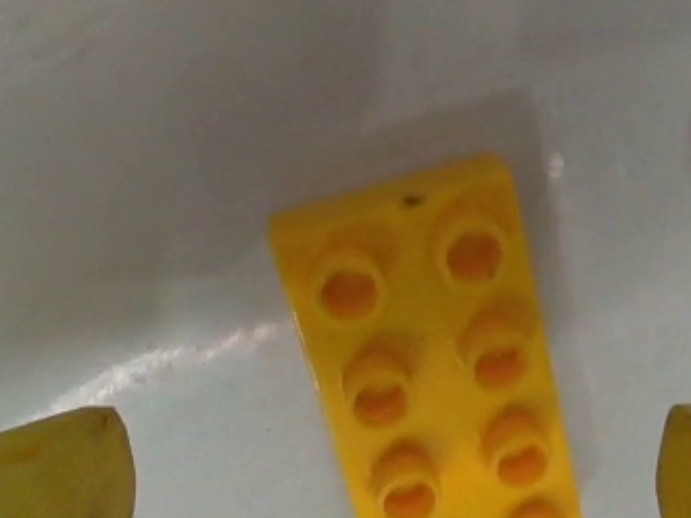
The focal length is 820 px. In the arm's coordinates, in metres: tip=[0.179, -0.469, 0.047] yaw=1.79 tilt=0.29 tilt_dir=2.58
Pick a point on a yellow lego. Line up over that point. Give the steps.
Yellow lego: at (406, 274)
Where the gripper would land: (376, 397)
Error right in the picture ≈ 0.004 m
Error up in the picture ≈ 0.014 m
Picture right, in the arm's axes = (cos(yaw), sin(yaw)) = (cos(1.79), sin(1.79)) = (-0.217, 0.976)
Picture up, in the arm's axes = (-sin(yaw), cos(yaw)) = (-0.976, -0.217)
Move = error right × picture right + error up × picture up = 0.004 × (-0.217, 0.976) + 0.014 × (-0.976, -0.217) = (-0.015, 0.001) m
Target = tip + move = (0.179, -0.469) + (-0.015, 0.001) = (0.164, -0.468) m
Length of the move = √((-0.015)² + 0.001²) = 0.015 m
Lined up already (within 0.02 m)? 0.015 < 0.02, so yes
